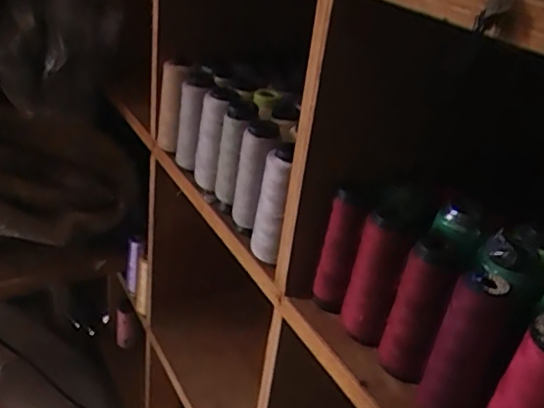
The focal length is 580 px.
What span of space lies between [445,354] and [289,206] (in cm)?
17.0

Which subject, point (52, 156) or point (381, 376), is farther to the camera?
point (52, 156)

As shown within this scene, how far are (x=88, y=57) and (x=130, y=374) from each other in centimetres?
70.5

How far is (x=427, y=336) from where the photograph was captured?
408 mm

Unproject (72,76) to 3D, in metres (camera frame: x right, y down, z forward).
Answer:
(-0.290, -0.184, 0.835)

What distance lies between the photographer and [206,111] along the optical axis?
0.60 m

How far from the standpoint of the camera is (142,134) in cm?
77.9

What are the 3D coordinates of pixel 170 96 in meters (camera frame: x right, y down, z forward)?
(-0.118, -0.126, 0.671)

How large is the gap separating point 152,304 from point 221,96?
424 mm

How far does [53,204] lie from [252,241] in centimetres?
38.6

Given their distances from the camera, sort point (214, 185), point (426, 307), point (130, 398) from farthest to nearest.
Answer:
point (130, 398)
point (214, 185)
point (426, 307)

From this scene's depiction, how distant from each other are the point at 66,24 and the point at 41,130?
0.15 meters

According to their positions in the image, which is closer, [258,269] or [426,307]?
[426,307]

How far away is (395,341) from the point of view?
0.43m

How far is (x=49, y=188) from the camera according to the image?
2.621 feet

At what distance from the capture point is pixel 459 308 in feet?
1.17

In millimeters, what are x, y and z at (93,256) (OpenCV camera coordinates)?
(-287, 85, 928)

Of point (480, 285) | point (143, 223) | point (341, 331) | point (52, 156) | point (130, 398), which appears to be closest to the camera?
point (480, 285)

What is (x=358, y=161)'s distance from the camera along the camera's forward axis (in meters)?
0.62

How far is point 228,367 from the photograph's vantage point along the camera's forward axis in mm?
844

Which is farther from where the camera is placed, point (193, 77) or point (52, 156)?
point (52, 156)

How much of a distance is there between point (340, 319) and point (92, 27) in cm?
56.9

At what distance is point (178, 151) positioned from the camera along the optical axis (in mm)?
669
